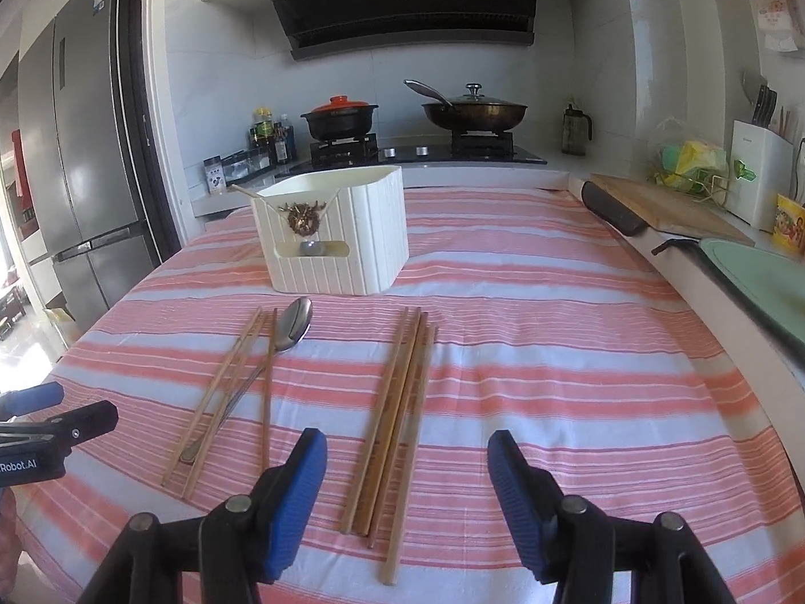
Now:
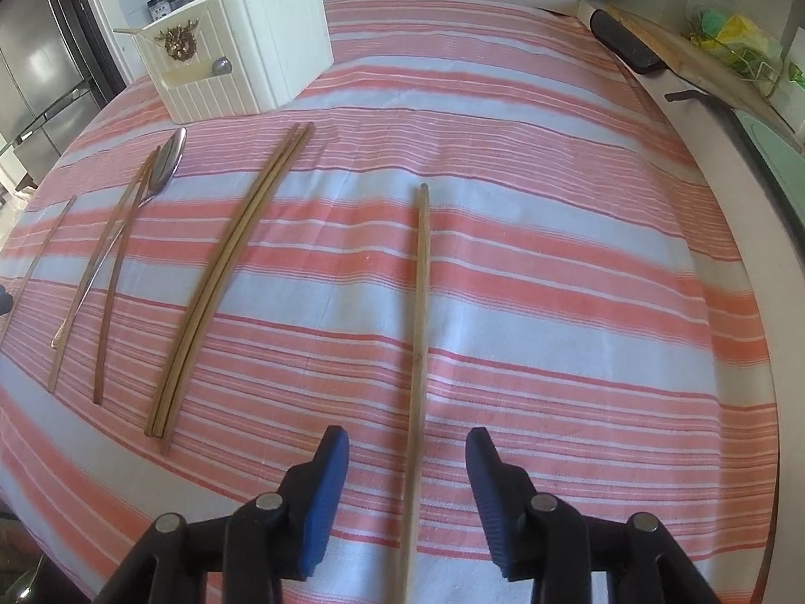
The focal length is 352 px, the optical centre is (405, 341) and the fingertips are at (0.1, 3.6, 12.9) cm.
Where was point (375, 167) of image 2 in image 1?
[481, 341]
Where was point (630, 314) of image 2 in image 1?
[663, 406]
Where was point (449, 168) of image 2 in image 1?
[530, 339]
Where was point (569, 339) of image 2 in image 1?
[632, 428]
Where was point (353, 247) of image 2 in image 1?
[484, 395]
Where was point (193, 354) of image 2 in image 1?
[388, 472]
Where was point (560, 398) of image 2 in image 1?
[637, 460]
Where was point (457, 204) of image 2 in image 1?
[545, 363]
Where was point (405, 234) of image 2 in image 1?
[519, 385]
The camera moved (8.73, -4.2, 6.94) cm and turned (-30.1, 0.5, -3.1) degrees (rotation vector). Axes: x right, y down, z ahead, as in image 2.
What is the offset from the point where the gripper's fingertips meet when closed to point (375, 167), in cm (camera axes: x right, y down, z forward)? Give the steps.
Same point in image 1: (481, 341)
Lens distortion: large, but it mostly cancels out here
Corrected for the turn = (481, 341) rotated by (30.1, -0.5, 3.1) degrees = (494, 142)
Shift in x = 494 - 375 = 119 px
Pixels from centre = 494 - 405 = 89 px
Depth = (focal length · move right - pixels from centre · move ahead) / shift = (352 · 8.73 - 89 · 6.94) / 119 = (3072.96 - 617.66) / 119 = 2455.3 / 119 = 20.6 cm
Right of the camera ≈ -2.0 cm
Down from the camera ≈ -11.2 cm
Offset = (right, down, depth) - fingertips = (-2.0, -11.2, 20.6) - (0.1, 3.6, 12.9) = (-2.1, -14.8, 7.7) cm
Is that point where the fingertips would close? no
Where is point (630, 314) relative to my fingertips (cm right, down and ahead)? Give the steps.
Same point in image 1: (663, 406)
Lens distortion: too large to triangulate
Depth by eye ≈ 15.2 cm
Right of the camera ≈ 11.4 cm
Down from the camera ≈ -1.4 cm
Offset = (right, down, depth) - fingertips = (11.4, -1.4, 15.2) - (0.1, 3.6, 12.9) = (11.3, -5.0, 2.3) cm
Is that point where the fingertips would close? no
